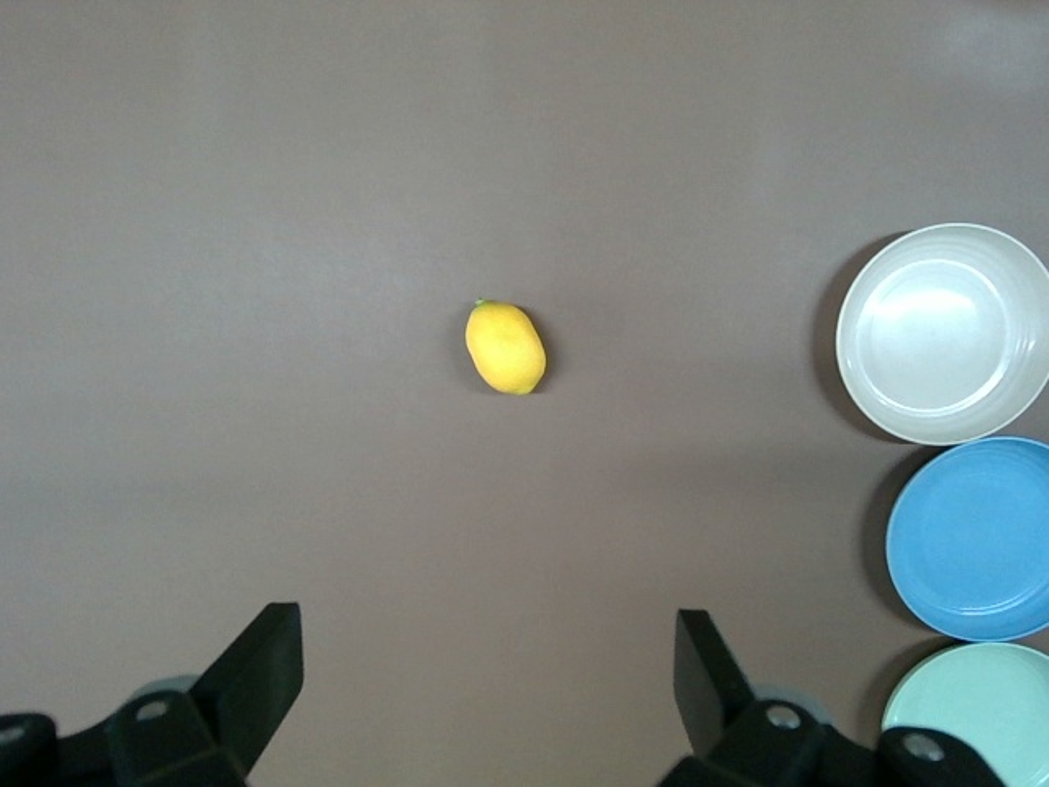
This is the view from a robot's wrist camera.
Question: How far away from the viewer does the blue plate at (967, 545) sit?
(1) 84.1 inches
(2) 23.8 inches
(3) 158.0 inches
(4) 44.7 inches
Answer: (2) 23.8 inches

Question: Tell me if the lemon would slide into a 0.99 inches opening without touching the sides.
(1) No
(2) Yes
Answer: (1) No

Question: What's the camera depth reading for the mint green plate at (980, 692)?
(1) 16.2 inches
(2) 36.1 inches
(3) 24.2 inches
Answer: (3) 24.2 inches

